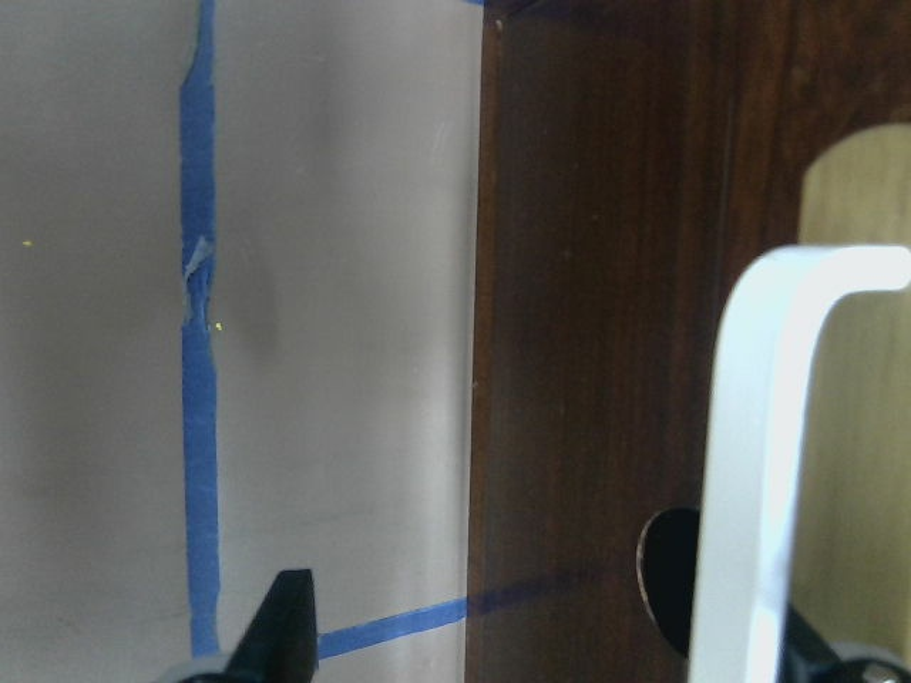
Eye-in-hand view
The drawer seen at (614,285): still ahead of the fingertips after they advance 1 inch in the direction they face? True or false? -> true
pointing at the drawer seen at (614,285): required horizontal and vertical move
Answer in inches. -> 1.2 to the right and 2.8 up
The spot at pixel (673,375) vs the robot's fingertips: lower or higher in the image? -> higher
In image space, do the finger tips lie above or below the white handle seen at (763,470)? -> below
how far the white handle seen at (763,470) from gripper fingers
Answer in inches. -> 3.0
